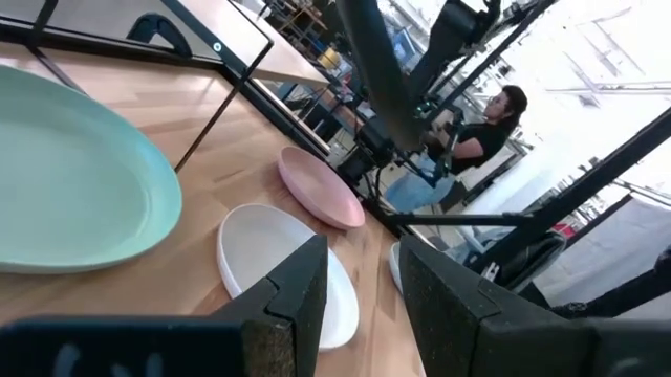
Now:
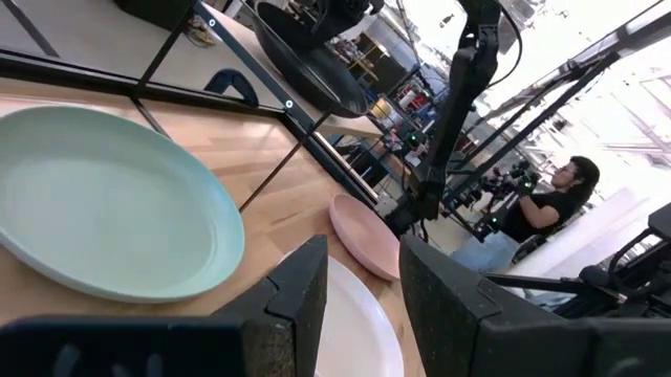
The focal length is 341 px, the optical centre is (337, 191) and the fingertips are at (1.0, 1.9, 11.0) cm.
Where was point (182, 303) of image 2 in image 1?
[116, 269]
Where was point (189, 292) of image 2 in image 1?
[122, 257]
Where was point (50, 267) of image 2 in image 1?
out of view
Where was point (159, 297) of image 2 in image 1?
[89, 265]
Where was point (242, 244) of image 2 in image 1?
[180, 204]
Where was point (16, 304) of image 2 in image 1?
out of view
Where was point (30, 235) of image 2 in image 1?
out of view
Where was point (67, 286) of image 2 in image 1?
out of view
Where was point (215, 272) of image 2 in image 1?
[151, 235]
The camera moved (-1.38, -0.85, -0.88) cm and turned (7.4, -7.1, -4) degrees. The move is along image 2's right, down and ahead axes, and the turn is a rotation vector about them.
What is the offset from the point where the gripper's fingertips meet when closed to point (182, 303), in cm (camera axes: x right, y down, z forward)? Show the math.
Match in image 1: (116, 269)
Lens distortion: small
Corrected for the turn = (116, 269) rotated by (-7.4, 7.1, 4) degrees = (159, 296)
Shift in x = 159 - 182 = -23 px
Pixels from centre = 159 - 337 = -178 px
Depth = (focal length · move right - pixels from centre · move ahead) / shift = (341 · (-1.38) - (-178) · (-0.88)) / (-23) = (-470.58 - 156.64) / (-23) = -627.22 / (-23) = 27.3 cm
Right of the camera ≈ -12.6 cm
Down from the camera ≈ 9.1 cm
From the fingertips = (right, down, depth) - fingertips = (-12.6, 9.1, 27.3) - (1.0, 1.9, 11.0) = (-13.6, 7.2, 16.3) cm
Between the fingers? no
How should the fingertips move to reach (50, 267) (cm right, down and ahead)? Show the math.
Match in image 1: out of view, so can't triangulate
Depth ≈ 19.5 cm
Right of the camera ≈ -16.7 cm
Down from the camera ≈ 4.4 cm
From the fingertips = (right, down, depth) - fingertips = (-16.7, 4.4, 19.5) - (1.0, 1.9, 11.0) = (-17.7, 2.5, 8.5) cm
Between the fingers? no
